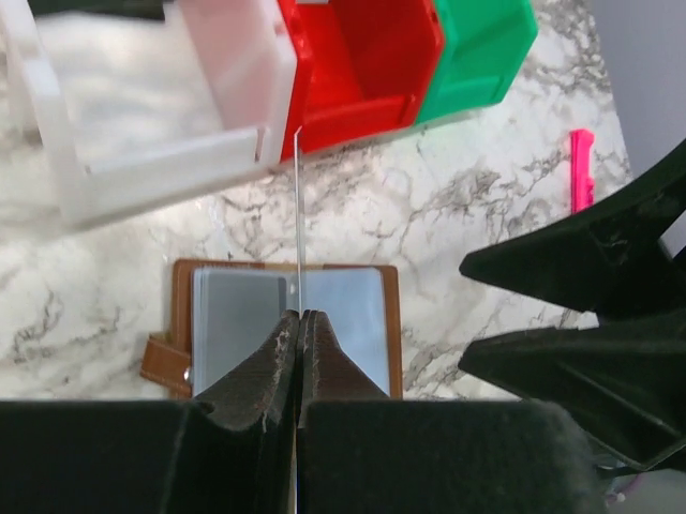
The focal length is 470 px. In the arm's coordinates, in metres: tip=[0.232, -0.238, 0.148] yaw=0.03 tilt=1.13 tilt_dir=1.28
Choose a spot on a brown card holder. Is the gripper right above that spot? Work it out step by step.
Brown card holder: pixel (164, 366)
Spot straight below the gripper: (182, 328)
Gap right in the picture: about -0.010 m
Gap up in the picture: about -0.020 m
Picture right, in the arm's axes = (cos(yaw), sin(yaw)) = (cos(0.03), sin(0.03)) = (1.000, 0.030)
Picture up, in the arm's axes = (-sin(yaw), cos(yaw)) = (-0.030, 1.000)
Move = gap right * picture right + gap up * picture up = -0.010 * (1.000, 0.030) + (-0.020) * (-0.030, 1.000) = (-0.009, -0.020) m
New position = tip + move = (0.232, -0.238) + (-0.009, -0.020) = (0.223, -0.258) m
Length of the move = sqrt((-0.009)^2 + (-0.020)^2) = 0.022 m
Lined up (within 0.02 m)? 0.022 >= 0.02, so no
